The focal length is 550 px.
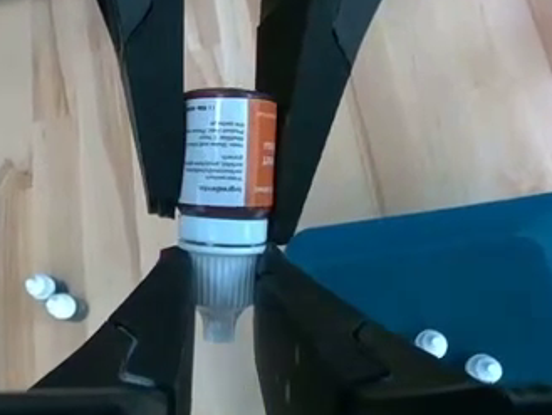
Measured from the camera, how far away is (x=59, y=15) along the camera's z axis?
0.486 meters

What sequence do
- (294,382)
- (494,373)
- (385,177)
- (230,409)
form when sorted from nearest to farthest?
1. (294,382)
2. (494,373)
3. (230,409)
4. (385,177)

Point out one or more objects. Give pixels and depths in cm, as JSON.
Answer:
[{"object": "red bottle", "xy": [222, 155], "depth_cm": 9.8}]

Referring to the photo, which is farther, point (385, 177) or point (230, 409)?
point (385, 177)

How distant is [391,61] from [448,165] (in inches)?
3.74

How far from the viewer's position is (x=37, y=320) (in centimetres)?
40.7

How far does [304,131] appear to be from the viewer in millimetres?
106

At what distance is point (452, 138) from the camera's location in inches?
17.00

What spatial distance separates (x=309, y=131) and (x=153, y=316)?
0.161ft

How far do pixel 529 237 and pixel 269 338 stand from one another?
0.358 metres

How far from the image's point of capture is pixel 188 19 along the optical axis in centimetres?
47.7

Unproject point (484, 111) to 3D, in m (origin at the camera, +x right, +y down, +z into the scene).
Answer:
(0.151, -0.072, 0.436)

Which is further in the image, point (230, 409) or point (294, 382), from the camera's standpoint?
point (230, 409)

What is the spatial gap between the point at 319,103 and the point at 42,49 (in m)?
0.452

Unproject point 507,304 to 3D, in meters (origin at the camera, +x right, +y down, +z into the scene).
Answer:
(0.150, 0.064, 0.397)

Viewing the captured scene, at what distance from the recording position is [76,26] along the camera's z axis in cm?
48.2

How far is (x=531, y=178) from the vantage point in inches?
16.57

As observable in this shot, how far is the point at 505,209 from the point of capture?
381 millimetres
